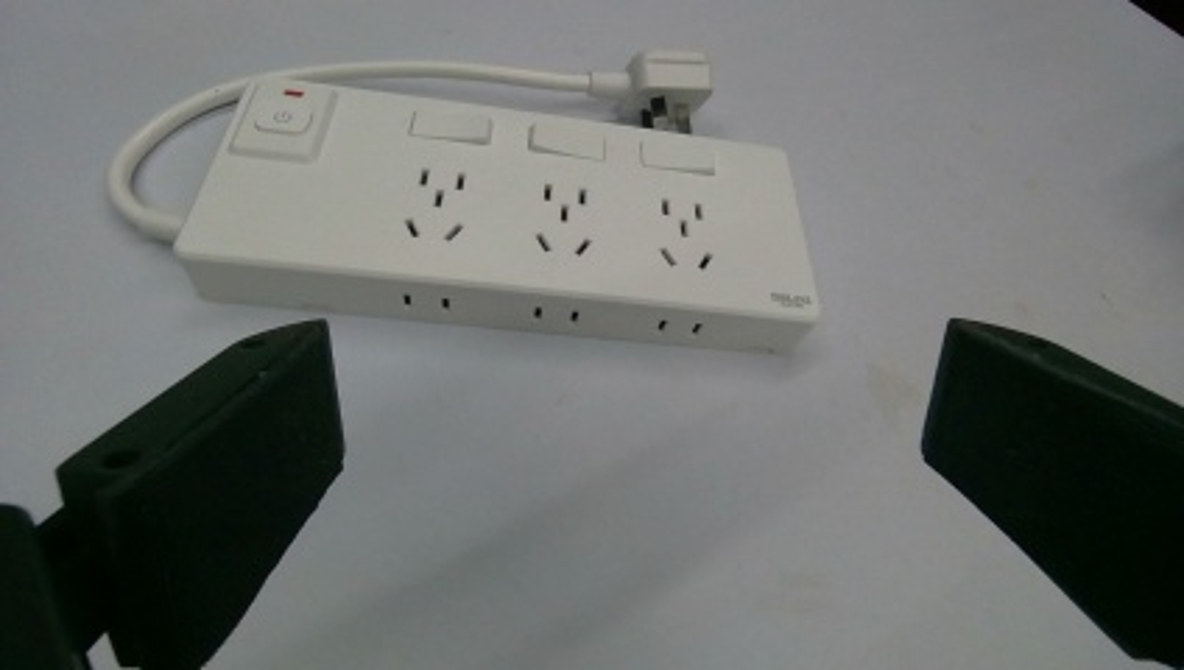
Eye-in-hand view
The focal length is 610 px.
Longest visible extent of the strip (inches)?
approximately 10.0 inches

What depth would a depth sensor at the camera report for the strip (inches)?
approximately 8.3 inches

